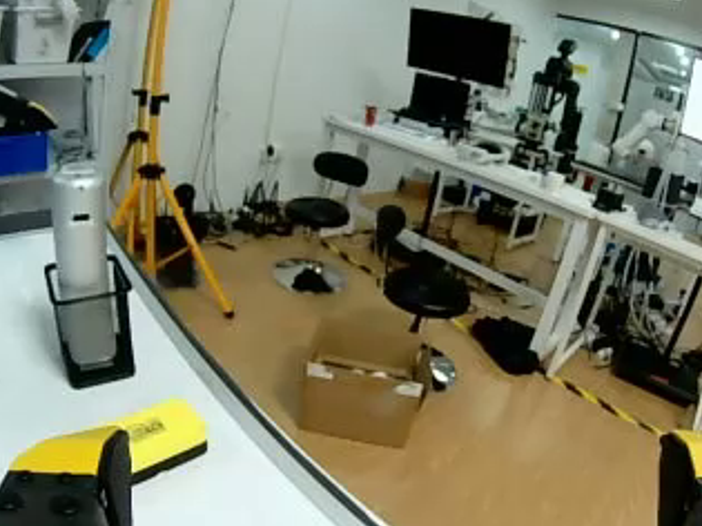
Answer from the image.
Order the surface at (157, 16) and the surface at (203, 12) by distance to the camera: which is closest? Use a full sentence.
In this photo, of the surface at (157, 16) and the surface at (203, 12), the one closer to the camera is the surface at (157, 16).
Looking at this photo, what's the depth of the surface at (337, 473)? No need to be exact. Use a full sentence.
Seen from the camera, the surface at (337, 473) lies at a depth of 1.3 meters.
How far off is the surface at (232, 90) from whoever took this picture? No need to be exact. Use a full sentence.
The camera is separated from the surface at (232, 90) by 2.7 meters.
